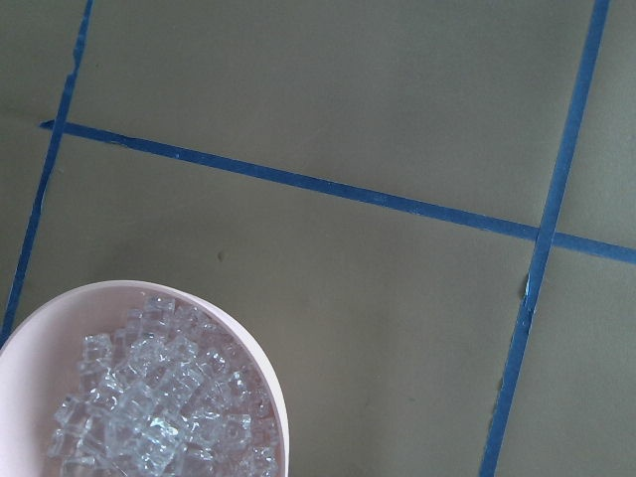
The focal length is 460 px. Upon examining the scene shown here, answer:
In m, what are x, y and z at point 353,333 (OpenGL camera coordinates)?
(0.026, -0.074, -0.351)

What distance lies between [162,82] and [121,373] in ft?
0.765

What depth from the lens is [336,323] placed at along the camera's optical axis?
353 millimetres

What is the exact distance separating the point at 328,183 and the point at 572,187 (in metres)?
0.178

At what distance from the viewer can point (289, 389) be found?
356 millimetres

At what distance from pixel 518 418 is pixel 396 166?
0.204 m

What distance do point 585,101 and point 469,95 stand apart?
82 mm

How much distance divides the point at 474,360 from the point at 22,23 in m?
0.477

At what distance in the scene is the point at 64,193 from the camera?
39.4cm

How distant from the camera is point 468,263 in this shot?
0.340 meters

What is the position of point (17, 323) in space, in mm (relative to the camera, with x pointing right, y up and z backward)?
(-261, -75, -396)

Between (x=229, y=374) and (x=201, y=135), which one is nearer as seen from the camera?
(x=229, y=374)

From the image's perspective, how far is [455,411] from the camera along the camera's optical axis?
0.336m

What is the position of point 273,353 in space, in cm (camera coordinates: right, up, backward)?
(-3.6, -9.1, -35.9)

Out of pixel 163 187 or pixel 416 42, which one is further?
pixel 163 187

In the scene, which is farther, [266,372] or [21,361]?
[21,361]

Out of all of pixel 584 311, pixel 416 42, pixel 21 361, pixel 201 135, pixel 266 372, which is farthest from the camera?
pixel 201 135

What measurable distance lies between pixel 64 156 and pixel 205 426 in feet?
0.844

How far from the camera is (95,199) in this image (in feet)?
1.277

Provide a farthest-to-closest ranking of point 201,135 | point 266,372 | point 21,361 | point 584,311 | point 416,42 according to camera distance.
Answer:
point 201,135, point 416,42, point 584,311, point 21,361, point 266,372

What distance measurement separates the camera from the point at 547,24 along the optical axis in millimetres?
338

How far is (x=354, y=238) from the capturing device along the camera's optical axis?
13.93 inches

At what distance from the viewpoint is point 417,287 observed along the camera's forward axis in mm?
345
